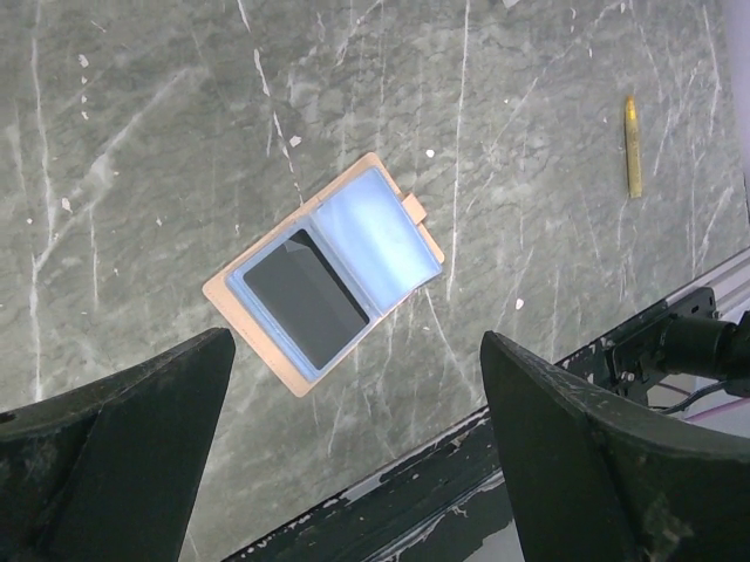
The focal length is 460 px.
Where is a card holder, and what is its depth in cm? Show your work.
Location: (316, 283)
Edge pixels: (249, 343), (414, 196)
Apparent size = √((414 − 249)² + (343 − 196)²) = 221 px
Physical size ≈ 15.9 cm
Distance from the camera = focal length × physical size ÷ apparent size = 460 × 15.9 ÷ 221 = 33.1 cm
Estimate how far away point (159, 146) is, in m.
0.28
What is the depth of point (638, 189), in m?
0.49
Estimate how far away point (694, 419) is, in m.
0.56
